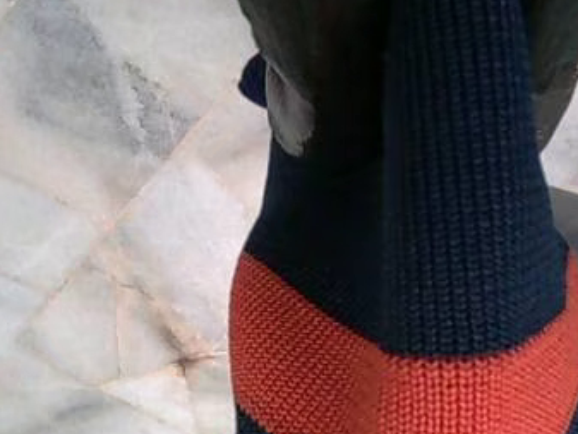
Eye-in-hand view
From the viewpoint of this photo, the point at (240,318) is 3.5 inches away.
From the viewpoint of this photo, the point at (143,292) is 39.9 inches away.
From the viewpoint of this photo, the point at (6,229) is 37.5 inches away.
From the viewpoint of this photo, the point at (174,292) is 40.1 inches away.
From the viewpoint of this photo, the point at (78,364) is 42.1 inches away.
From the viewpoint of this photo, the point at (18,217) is 37.2 inches away.
